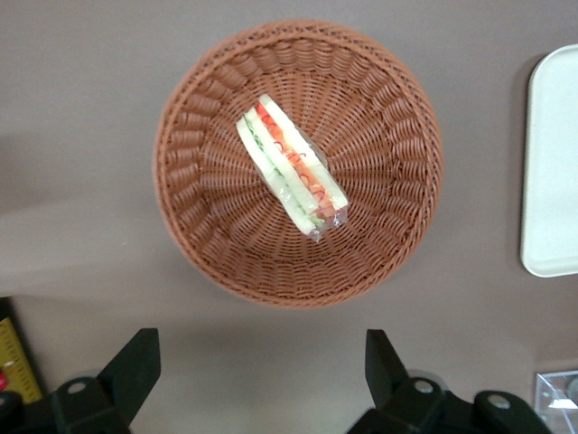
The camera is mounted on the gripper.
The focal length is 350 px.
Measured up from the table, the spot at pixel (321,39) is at 6.1 centimeters.
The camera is 40.7 centimeters above the table.
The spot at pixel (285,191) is 10.9 centimeters above the table.
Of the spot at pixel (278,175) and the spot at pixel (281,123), the spot at pixel (281,123) is lower.
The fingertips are 26.6 centimeters off the table.
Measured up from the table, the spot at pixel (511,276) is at 0.0 centimeters.
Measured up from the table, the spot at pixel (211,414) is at 0.0 centimeters.
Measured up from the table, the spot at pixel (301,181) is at 11.0 centimeters.
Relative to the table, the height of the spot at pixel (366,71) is 4.2 centimeters.
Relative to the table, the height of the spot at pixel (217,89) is 3.2 centimeters.
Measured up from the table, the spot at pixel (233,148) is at 1.7 centimeters.
